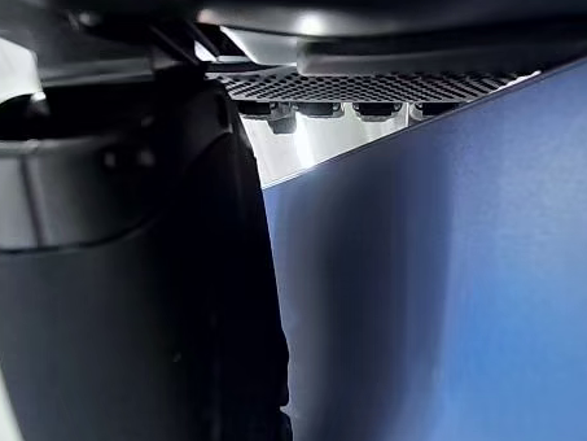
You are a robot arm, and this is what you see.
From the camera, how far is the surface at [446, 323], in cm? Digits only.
6.6
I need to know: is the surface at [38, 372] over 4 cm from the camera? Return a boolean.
true
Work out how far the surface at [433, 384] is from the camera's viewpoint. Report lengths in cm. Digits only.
7.1
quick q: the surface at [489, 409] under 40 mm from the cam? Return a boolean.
false
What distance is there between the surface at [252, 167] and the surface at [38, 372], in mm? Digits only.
45
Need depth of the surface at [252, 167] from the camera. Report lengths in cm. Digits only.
7.3
